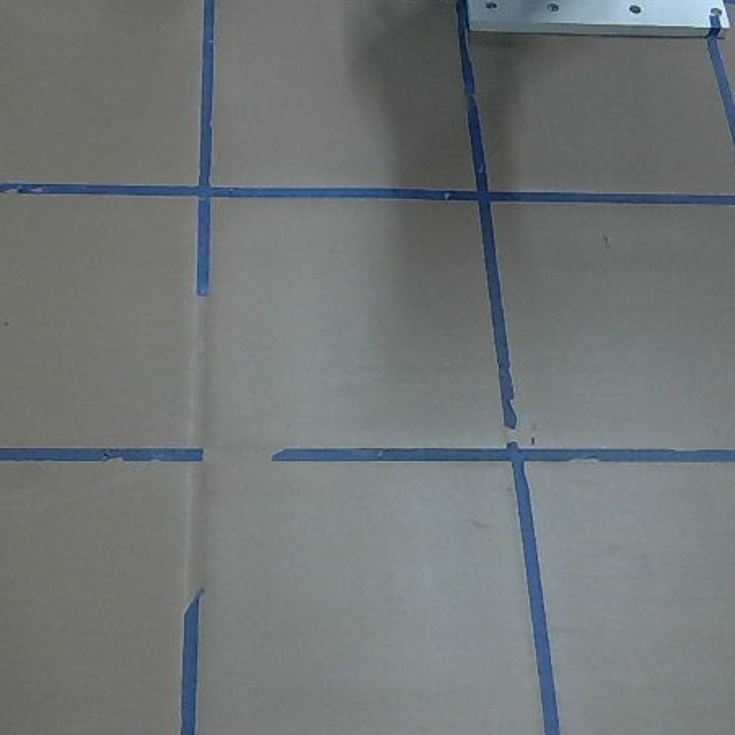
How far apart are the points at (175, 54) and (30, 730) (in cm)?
58.6
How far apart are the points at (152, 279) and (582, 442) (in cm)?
36.4
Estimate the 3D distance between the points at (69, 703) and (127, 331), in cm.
28.2
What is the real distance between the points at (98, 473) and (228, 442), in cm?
9.9
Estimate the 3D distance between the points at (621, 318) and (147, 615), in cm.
44.5
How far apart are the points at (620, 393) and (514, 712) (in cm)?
26.4
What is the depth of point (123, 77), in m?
1.029
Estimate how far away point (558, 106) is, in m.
1.037
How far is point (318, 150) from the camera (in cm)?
99.7
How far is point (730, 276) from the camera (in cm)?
95.1
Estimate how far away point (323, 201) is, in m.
0.972
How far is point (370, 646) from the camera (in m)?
0.790
